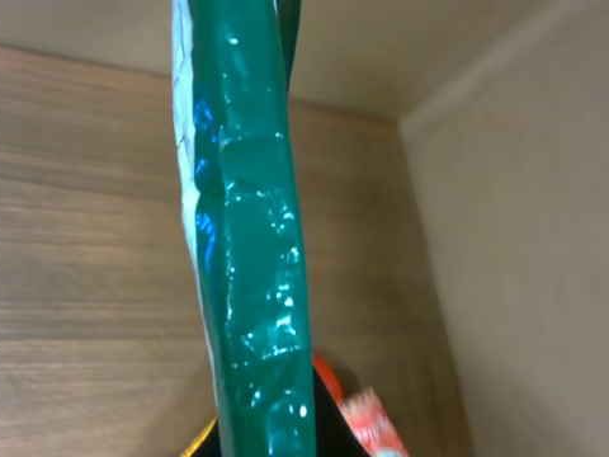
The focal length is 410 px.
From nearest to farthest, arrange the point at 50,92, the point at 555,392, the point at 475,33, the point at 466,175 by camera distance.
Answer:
the point at 50,92
the point at 555,392
the point at 475,33
the point at 466,175

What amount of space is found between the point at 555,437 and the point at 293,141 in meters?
0.369

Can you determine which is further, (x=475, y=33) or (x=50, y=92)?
(x=475, y=33)

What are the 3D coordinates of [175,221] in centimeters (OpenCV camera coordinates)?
(-11.4, -0.6, 35.7)

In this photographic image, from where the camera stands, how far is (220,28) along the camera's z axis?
5.9 centimetres

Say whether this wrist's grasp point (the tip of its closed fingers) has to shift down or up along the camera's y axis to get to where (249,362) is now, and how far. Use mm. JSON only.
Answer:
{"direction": "up", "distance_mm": 17}

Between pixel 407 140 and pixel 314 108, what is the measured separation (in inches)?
5.16

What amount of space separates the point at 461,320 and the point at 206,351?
0.913 feet

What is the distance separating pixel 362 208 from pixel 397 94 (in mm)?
145

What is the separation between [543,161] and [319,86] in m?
0.235

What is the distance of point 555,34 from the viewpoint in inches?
14.82

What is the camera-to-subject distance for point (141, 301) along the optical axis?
32.2cm

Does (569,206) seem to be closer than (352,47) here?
Yes

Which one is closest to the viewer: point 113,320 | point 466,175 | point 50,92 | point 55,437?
point 55,437

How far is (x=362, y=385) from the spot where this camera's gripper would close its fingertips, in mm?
325

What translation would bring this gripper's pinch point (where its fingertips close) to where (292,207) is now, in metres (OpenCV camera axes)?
(0.004, -0.037, -0.038)

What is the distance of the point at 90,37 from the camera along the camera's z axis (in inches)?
13.65

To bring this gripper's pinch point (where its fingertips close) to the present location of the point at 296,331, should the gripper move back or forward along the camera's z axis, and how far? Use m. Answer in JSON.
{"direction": "back", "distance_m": 0.040}

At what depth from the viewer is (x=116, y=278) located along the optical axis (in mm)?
319

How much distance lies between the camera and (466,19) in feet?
1.291

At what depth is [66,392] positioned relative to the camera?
0.915 ft

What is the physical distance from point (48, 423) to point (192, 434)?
0.100 m

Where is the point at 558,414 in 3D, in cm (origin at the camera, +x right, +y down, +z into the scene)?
(21.9, 16.1, 36.6)

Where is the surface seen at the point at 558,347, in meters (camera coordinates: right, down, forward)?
(0.220, 0.103, 0.368)

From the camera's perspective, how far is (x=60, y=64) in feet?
1.153

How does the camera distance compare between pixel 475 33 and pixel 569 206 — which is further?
pixel 475 33

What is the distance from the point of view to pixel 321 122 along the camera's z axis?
47.7 cm
